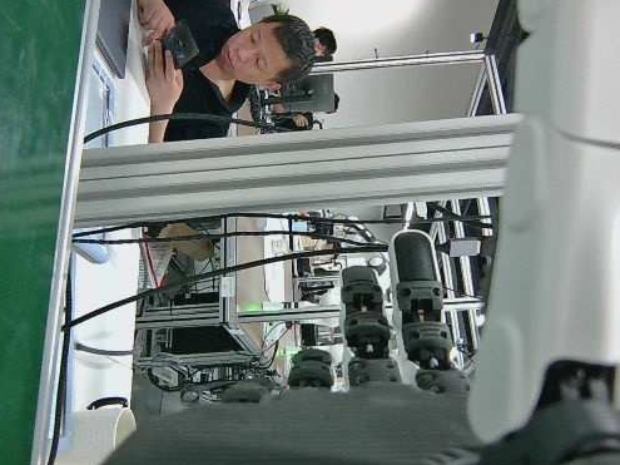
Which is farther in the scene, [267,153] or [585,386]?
[267,153]

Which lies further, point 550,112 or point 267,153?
point 267,153

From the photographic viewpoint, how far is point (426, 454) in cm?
7.9

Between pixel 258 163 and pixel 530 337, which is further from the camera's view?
pixel 258 163

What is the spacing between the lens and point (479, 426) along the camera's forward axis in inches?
2.90

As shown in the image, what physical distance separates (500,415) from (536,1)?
0.174 ft

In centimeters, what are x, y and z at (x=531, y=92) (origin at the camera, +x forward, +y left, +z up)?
(7.4, -2.8, 1.8)

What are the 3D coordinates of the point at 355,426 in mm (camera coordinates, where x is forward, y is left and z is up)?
(85, -7, -29)

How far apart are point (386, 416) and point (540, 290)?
3.4cm

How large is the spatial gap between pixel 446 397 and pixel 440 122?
0.38 m

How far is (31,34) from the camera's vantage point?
0.948ft

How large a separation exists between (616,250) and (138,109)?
133.5cm

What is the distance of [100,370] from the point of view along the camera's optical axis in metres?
0.94

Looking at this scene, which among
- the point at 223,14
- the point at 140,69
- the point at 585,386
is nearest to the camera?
the point at 585,386

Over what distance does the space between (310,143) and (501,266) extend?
0.38 m

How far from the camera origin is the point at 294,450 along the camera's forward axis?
0.262ft

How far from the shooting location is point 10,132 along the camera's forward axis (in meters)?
0.26

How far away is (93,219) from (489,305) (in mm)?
401

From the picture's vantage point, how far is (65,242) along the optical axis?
0.31 meters

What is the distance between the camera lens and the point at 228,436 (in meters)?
0.08

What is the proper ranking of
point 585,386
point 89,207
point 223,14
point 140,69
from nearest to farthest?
point 585,386
point 89,207
point 140,69
point 223,14

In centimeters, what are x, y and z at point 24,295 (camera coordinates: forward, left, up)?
(26.5, 13.0, -2.9)

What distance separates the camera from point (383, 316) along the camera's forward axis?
0.22 meters
